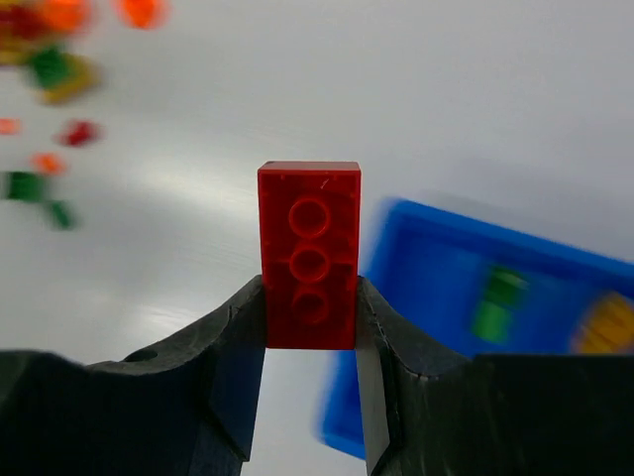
Is the surface at 579,214 at less than 20 centimeters from the camera?

No

how far is the surface at 313,126 from the surface at 329,267 in real life

30.3 centimeters

In terms of distance to the camera, which is greater: the surface at 329,267 or the surface at 98,79?

The surface at 98,79

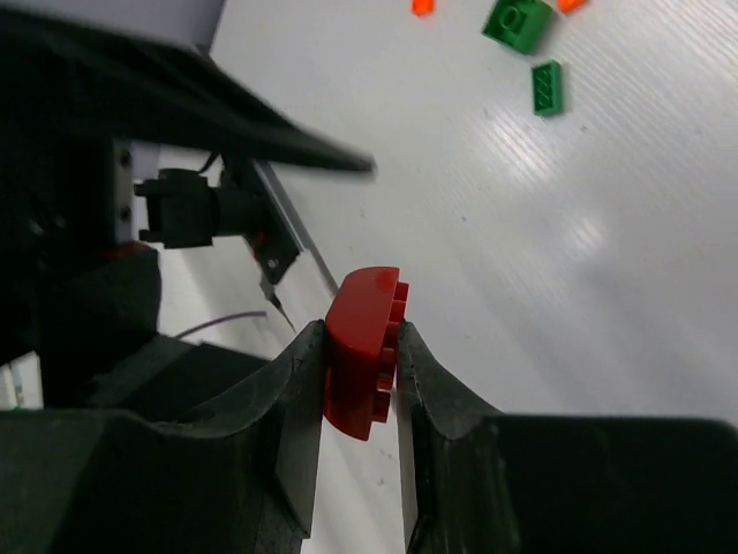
Is the surface at 89,126 at less than 20 centimeters from the camera?

Yes

how far is the surface at 89,126 from the surface at 245,304 in real life

58.2 centimeters

In terms of distance to the camera, which is greater: the surface at 373,388 or the surface at 245,304?

The surface at 245,304

